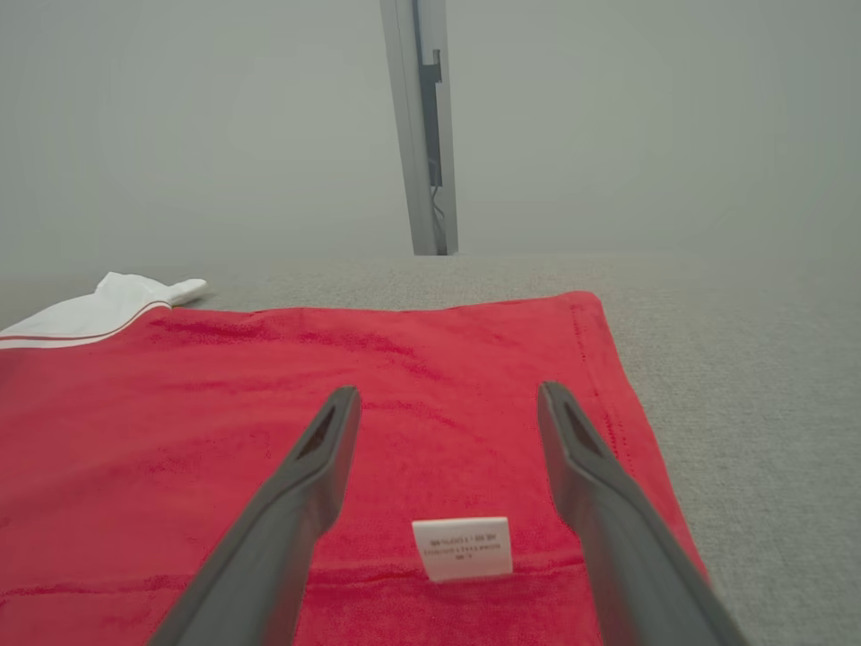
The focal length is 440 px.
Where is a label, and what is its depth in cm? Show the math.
Location: (465, 544)
Endpoints: (418, 552), (509, 542)
Span in the image = sqrt((509 - 418)**2 + (552 - 542)**2) = 92 px
True span ~ 2.6 cm
Depth = focal length * true span / span in the image = 440 * 2.6 / 92 = 12.4 cm
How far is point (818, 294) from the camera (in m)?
0.28
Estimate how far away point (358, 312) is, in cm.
27.6
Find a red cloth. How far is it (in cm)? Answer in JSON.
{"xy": [114, 438], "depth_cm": 20.5}
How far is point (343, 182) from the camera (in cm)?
62.2
